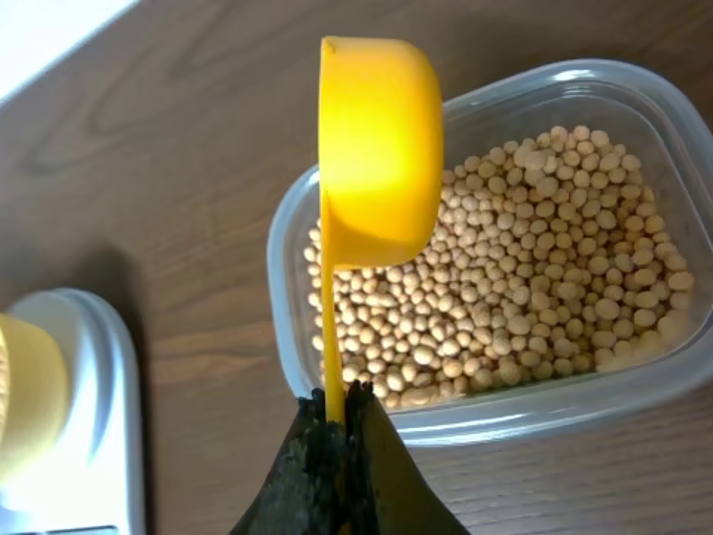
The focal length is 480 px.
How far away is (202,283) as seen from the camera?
31.5cm

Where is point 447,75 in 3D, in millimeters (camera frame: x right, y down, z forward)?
(51, -108, 273)

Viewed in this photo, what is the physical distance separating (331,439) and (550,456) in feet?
0.54

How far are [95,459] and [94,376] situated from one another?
52 millimetres

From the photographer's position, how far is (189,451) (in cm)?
29.0

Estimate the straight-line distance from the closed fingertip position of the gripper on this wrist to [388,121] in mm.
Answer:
73

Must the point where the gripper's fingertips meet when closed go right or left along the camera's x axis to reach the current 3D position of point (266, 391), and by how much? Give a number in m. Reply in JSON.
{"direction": "left", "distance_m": 0.046}

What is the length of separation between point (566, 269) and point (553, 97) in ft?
0.21

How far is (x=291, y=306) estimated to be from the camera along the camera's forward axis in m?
0.20

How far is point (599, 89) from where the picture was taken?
6.66 inches

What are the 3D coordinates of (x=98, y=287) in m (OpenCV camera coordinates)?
(-0.199, 0.016, 0.358)

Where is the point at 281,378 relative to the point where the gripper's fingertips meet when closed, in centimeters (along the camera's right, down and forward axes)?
(-3.7, 2.9, 18.0)

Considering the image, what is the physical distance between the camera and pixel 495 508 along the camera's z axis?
215 millimetres

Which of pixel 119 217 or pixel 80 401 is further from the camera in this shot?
pixel 119 217

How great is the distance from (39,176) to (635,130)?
471 mm

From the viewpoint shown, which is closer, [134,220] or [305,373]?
[305,373]

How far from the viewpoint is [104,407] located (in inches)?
11.34

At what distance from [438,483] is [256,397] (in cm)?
11.2

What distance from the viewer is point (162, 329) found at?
32.1 centimetres

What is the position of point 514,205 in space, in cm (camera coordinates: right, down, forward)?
(6.2, -2.4, 19.4)

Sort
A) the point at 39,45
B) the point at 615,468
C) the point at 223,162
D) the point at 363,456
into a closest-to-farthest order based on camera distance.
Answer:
the point at 363,456
the point at 615,468
the point at 223,162
the point at 39,45

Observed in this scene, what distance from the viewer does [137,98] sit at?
0.39 m

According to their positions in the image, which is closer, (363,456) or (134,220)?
(363,456)

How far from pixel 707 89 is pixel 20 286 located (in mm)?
496

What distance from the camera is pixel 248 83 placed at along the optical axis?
33.9 centimetres

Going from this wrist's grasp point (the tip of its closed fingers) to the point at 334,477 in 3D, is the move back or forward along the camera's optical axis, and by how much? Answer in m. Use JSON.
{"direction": "back", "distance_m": 0.025}

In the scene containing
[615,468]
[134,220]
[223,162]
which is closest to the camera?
[615,468]
